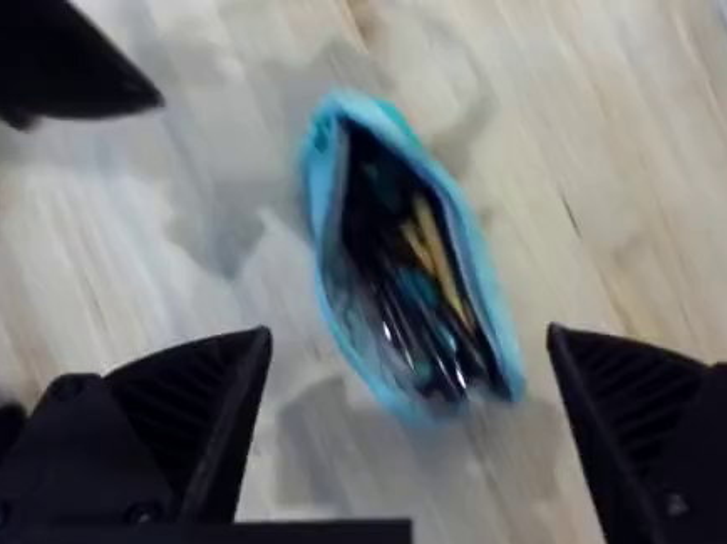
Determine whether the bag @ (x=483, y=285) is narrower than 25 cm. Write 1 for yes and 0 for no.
1

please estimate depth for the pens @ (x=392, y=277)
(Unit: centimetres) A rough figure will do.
40 cm

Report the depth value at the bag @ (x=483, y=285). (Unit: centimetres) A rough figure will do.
37 cm

